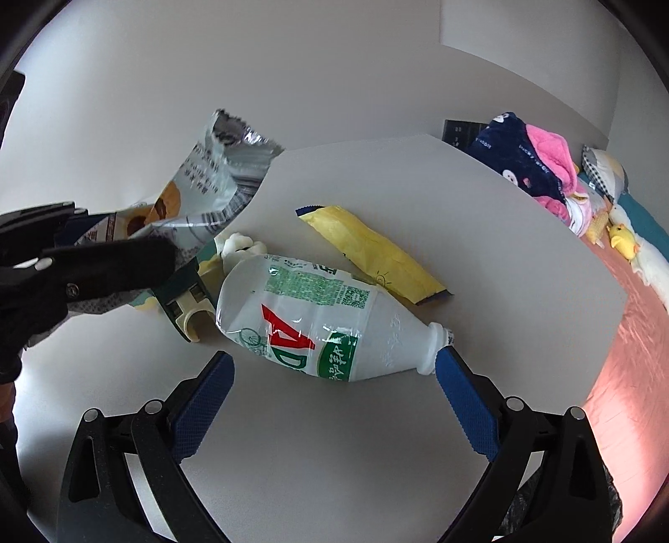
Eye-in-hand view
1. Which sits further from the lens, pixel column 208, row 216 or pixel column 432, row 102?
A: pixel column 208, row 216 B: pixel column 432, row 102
B
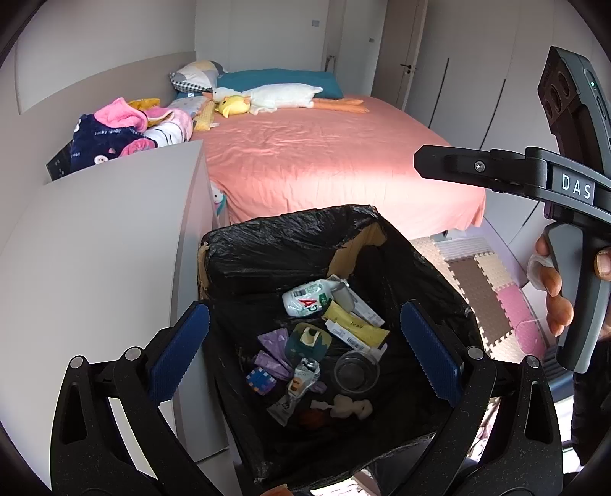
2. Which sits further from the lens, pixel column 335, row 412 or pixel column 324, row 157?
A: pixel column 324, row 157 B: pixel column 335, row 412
A
